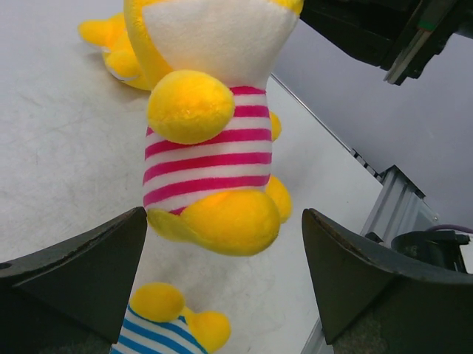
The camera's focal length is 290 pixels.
Relative to the end effector, the blue-striped shirt near x=143, y=335 falls on the left.
The arm's lateral step to align the jaws with the yellow toy near x=205, y=53 is 0.008 metres to the left.
The camera depth at the yellow toy near x=205, y=53 is 0.119 metres.
